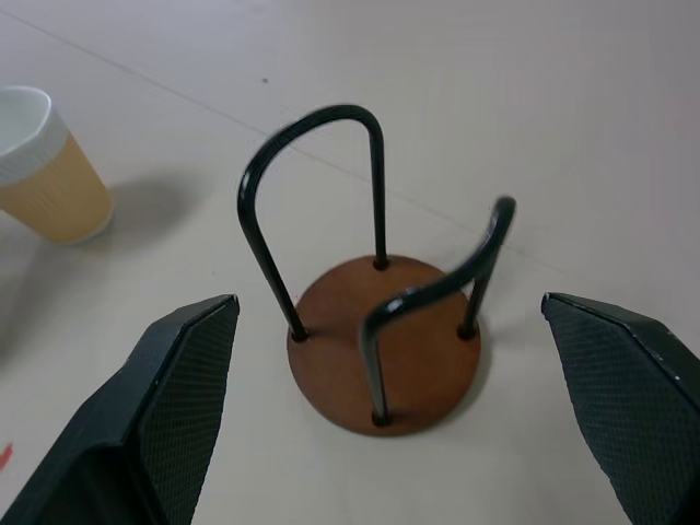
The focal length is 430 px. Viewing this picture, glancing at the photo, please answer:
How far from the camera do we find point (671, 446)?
0.207 ft

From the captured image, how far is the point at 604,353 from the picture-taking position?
0.260 ft

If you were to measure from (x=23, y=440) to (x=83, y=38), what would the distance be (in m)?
0.466

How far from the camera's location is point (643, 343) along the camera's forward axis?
0.230ft

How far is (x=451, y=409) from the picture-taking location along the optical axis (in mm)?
210

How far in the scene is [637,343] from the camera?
7.1 centimetres

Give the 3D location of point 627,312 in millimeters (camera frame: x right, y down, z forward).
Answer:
(54, 9, 82)

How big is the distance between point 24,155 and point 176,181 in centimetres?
10.5

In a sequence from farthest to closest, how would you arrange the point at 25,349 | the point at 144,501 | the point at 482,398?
the point at 25,349 > the point at 482,398 > the point at 144,501

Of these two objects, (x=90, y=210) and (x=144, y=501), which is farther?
(x=90, y=210)

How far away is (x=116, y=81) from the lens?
43.4cm

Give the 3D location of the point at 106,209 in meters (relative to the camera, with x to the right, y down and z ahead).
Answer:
(-0.174, -0.041, 0.312)

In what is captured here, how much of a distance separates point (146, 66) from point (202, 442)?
477mm

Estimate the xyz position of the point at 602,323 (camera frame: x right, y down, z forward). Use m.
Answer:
(0.048, 0.011, 0.080)

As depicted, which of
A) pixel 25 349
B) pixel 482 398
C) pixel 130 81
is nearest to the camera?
pixel 482 398

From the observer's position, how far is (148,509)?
0.061 m

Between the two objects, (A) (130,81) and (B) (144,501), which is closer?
(B) (144,501)

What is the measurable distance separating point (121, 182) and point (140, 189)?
2.1 centimetres

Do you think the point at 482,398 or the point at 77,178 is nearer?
the point at 482,398

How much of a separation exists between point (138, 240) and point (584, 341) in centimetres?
29.8

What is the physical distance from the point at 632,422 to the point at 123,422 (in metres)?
0.079

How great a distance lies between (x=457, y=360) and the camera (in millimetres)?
224

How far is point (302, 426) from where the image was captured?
221mm
